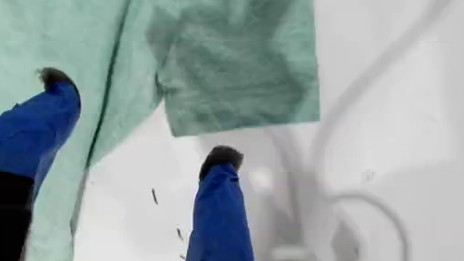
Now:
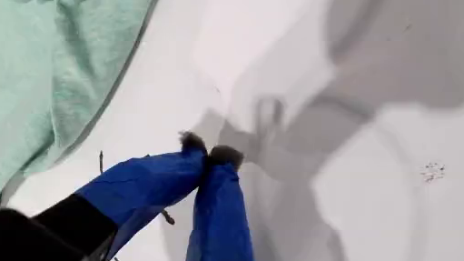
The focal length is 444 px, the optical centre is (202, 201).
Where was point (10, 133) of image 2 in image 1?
[72, 182]
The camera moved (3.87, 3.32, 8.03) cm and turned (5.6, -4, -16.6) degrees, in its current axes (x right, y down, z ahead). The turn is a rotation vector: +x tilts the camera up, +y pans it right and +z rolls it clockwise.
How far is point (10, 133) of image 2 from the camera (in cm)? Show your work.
In image 1: (72, 182)
Lens distortion: small
Without the rotation = (72, 182) rotated by (-5.6, 4, 16.6) degrees = (109, 194)
Shift in x = 109 - 10 = 99 px
Pixels from centre = 109 - 202 = -93 px
Depth = (focal length × move right - pixels from centre × move ahead) / shift = (444 × 3.87 - (-93) × 8.03) / 99 = (1718.28 - (-746.79)) / 99 = 2465.07 / 99 = 24.9 cm
